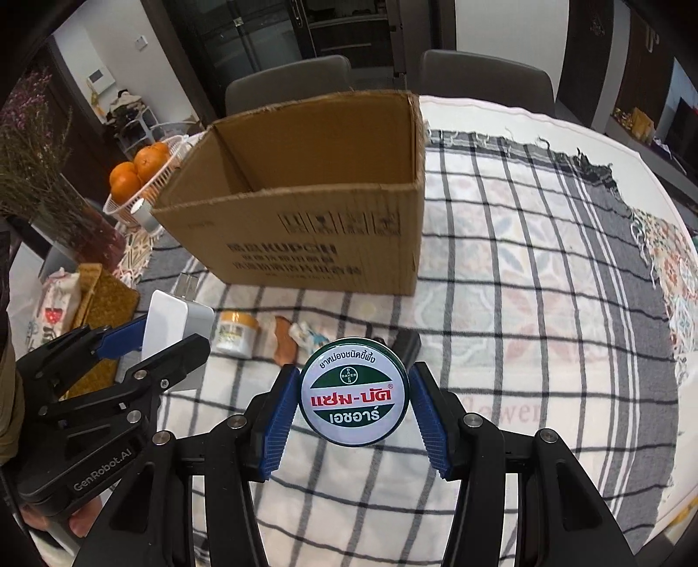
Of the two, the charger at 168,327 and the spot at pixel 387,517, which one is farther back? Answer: The spot at pixel 387,517
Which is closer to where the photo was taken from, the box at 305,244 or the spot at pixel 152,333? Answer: The spot at pixel 152,333
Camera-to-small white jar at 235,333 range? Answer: Around 0.242 m
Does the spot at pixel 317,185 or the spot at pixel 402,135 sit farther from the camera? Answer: The spot at pixel 317,185
